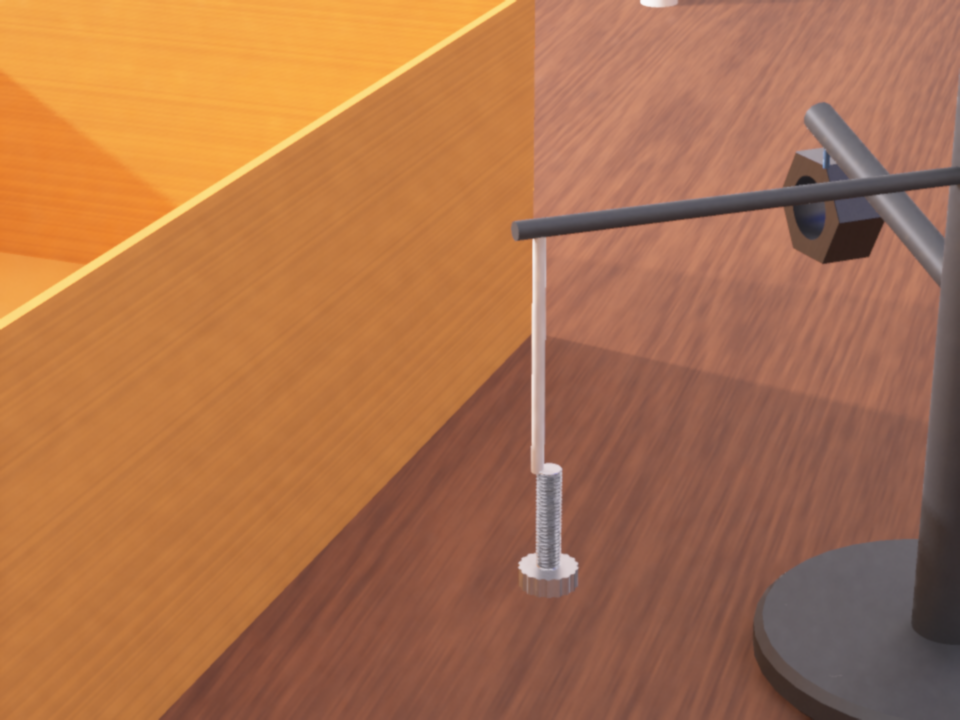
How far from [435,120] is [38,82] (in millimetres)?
295

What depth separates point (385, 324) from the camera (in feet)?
2.84

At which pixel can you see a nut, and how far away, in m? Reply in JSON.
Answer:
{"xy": [829, 220], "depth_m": 0.791}

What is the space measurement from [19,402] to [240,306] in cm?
13.7

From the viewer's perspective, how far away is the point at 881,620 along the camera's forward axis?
759mm

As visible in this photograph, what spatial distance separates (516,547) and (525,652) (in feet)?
0.26

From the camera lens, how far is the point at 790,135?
1337 mm

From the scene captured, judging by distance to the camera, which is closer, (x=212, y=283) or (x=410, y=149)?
(x=212, y=283)

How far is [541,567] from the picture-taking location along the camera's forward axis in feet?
2.22

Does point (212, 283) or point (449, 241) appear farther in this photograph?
point (449, 241)

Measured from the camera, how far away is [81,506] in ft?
2.16

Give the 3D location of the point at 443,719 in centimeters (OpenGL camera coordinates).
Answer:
(-1.2, -12.2, -72.6)

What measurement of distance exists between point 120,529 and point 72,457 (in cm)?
4.3

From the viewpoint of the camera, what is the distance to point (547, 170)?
50.15 inches

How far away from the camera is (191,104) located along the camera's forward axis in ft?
3.48

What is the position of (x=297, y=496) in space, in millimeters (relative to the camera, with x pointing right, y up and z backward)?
(-69, -52, -808)

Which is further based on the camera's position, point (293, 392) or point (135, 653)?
point (293, 392)

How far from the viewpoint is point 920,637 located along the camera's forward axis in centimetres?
74.8
